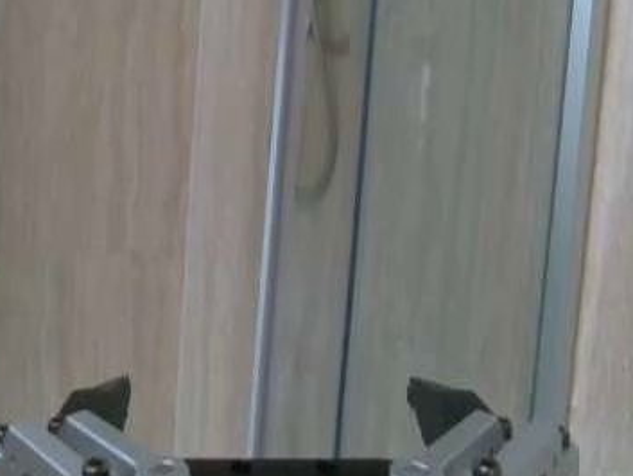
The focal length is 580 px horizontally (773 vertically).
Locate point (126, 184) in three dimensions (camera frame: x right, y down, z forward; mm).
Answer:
(-430, -92, 1261)

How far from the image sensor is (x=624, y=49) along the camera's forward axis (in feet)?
2.390

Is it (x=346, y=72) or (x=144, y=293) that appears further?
(x=144, y=293)

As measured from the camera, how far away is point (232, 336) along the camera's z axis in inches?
48.44

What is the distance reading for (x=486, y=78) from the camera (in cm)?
85.5

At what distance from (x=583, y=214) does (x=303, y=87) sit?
43.7cm

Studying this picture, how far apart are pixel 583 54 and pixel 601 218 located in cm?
15.0

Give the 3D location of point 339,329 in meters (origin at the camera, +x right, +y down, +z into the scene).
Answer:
(0.018, 0.060, 0.527)

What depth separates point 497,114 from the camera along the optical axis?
0.844 meters

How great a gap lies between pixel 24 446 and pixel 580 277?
0.744m

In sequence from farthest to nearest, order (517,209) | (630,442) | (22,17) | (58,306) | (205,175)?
1. (205,175)
2. (58,306)
3. (22,17)
4. (517,209)
5. (630,442)

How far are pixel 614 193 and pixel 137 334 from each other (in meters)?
0.984

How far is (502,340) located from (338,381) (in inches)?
14.96

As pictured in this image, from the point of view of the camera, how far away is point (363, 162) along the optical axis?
0.513 meters

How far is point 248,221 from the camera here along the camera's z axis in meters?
1.203

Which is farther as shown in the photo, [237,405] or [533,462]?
[237,405]

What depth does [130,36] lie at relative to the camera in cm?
122.8

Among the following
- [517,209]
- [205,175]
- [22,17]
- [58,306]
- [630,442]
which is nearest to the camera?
[630,442]

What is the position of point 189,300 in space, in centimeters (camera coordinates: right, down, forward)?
(-30.1, 10.8, 133.6)

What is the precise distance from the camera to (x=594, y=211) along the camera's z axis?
0.755 metres

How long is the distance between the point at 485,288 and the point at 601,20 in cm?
29.4

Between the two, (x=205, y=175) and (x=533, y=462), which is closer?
(x=533, y=462)

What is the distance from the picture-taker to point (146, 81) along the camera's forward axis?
4.154 ft
